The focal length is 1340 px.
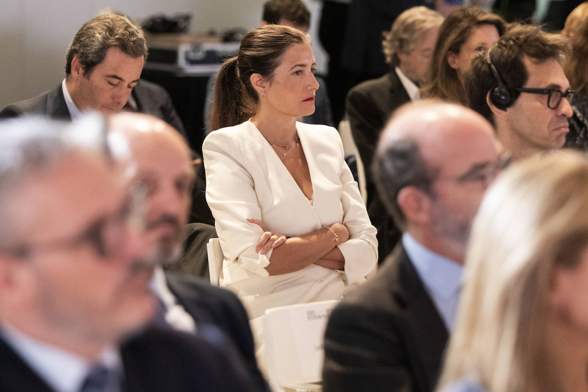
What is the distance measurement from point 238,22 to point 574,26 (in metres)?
4.70

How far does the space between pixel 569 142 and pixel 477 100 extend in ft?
3.64

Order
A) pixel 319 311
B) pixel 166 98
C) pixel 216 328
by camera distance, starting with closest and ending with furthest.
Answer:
pixel 216 328
pixel 319 311
pixel 166 98

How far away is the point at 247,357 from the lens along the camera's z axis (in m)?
2.67

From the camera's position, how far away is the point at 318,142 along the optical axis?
5359 mm

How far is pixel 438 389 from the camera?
2199 millimetres

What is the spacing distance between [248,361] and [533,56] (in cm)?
285

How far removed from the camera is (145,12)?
1020 cm

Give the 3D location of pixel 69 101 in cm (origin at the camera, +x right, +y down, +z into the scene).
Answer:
(-102, -43, 611)

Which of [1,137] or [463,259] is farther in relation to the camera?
[463,259]

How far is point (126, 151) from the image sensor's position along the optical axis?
2094 mm

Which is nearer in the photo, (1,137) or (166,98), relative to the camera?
(1,137)

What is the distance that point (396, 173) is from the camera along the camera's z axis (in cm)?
293

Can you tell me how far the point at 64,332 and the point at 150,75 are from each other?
27.0 feet

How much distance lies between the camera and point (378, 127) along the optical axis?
786 centimetres

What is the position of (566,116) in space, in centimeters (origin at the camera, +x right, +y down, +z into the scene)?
(104, -30, 511)

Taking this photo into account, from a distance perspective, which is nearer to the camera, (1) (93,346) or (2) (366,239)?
(1) (93,346)

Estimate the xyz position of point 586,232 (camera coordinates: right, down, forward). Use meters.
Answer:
(0.43, 0.05, 1.99)

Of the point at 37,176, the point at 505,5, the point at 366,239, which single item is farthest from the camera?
the point at 505,5

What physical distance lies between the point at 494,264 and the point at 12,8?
6697 mm

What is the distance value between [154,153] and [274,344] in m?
1.60

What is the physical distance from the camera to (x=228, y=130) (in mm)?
5082

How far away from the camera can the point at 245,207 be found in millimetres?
4727
